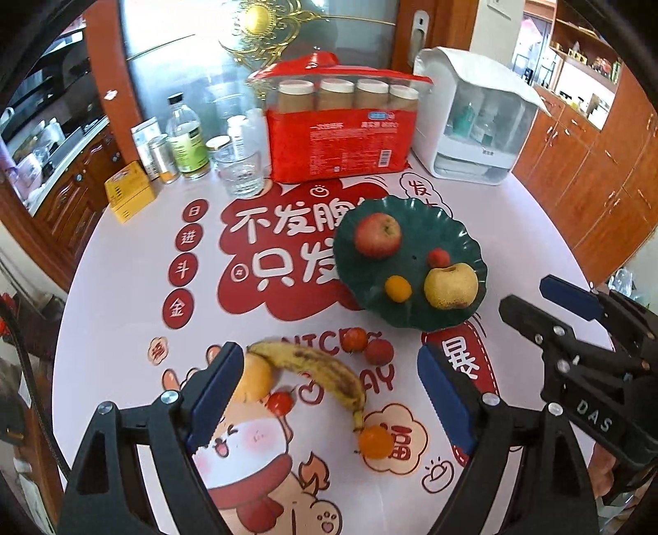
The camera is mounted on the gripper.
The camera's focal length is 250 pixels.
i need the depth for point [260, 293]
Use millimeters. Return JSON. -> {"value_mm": 332}
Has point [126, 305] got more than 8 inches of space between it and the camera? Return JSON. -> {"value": true}
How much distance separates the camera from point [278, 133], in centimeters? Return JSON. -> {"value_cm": 35.7}
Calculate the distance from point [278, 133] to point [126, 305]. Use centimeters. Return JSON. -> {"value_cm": 37.3}
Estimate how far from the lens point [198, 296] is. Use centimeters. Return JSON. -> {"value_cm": 32.5}
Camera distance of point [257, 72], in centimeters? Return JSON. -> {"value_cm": 29.2}
